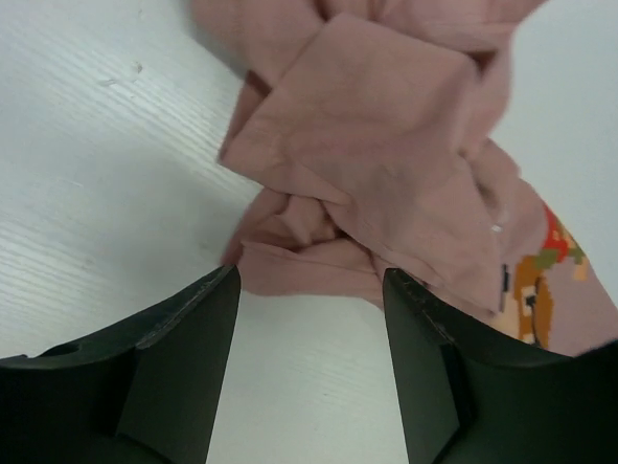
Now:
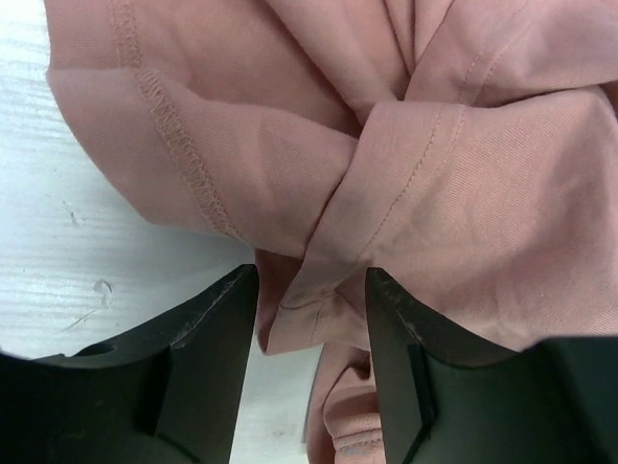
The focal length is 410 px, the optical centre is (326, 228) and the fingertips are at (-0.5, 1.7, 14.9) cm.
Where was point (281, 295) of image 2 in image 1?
[246, 120]
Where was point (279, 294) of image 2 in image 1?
[245, 118]
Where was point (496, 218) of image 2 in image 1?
[397, 105]
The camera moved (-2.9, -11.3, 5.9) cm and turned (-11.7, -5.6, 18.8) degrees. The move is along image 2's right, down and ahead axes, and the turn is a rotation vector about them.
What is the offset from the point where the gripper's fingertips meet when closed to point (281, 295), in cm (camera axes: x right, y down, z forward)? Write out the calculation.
Match in image 1: (246, 120)
Lens distortion: small
With the camera's turn undone = (246, 120) rotated by (11.7, 5.6, -18.8) degrees = (236, 56)
Disparity in y = 56 - 295 = -239 px
Pixels from centre = 56 - 228 = -172 px
Depth = (focal length * move down - pixels from centre * move ahead) / disparity = (410 * (-11.3) - (-172) * 5.9) / (-239) = (-4633 - (-1014.8)) / (-239) = -3618.2 / (-239) = 15.1 cm
Right of the camera = (x - centre x) * depth / focal length = (281 - 326) * 15.1 / 410 = -1.7 cm
Down from the camera = (y - centre y) * depth / focal length = (295 - 228) * 15.1 / 410 = 2.5 cm
Offset = (right, down, depth) - fingertips = (-1.7, 2.5, 15.1) - (-0.5, 1.7, 14.9) = (-1.2, 0.8, 0.2) cm
Is that point where the fingertips would close? yes
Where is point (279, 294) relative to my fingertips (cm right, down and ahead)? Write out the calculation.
Match in image 1: (245, 118)
Lens distortion: small
With the camera's turn undone = (245, 118) rotated by (11.7, 5.6, -18.8) degrees = (234, 55)
Disparity in y = 55 - 294 = -239 px
Pixels from centre = 55 - 228 = -173 px
Depth = (focal length * move down - pixels from centre * move ahead) / disparity = (410 * (-11.3) - (-173) * 5.9) / (-239) = (-4633 - (-1020.7)) / (-239) = -3612.3 / (-239) = 15.1 cm
Right of the camera = (x - centre x) * depth / focal length = (279 - 326) * 15.1 / 410 = -1.7 cm
Down from the camera = (y - centre y) * depth / focal length = (294 - 228) * 15.1 / 410 = 2.4 cm
Offset = (right, down, depth) - fingertips = (-1.7, 2.4, 15.1) - (-0.5, 1.7, 14.9) = (-1.2, 0.7, 0.2) cm
Is that point where the fingertips would close? yes
